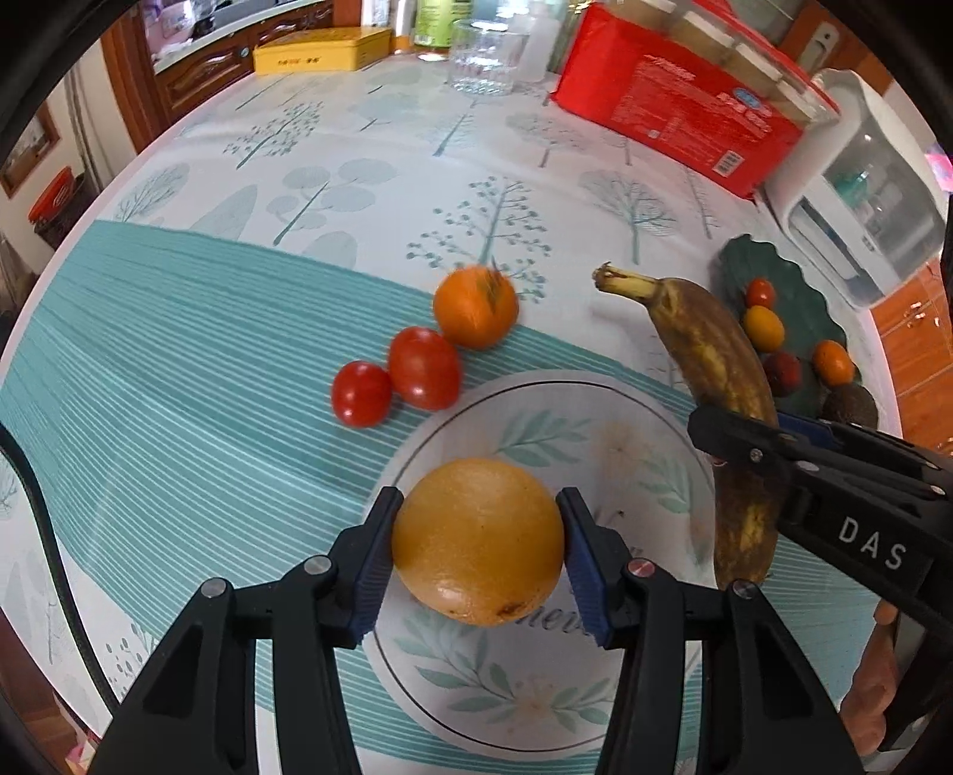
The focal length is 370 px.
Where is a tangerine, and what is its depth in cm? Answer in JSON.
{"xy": [477, 302], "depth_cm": 15.4}
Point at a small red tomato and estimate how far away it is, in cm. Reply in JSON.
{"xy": [362, 386], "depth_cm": 14.2}
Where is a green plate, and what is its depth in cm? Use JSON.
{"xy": [746, 259], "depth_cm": 23.8}
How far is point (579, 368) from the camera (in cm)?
18.9
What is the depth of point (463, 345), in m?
0.167
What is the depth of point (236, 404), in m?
0.153
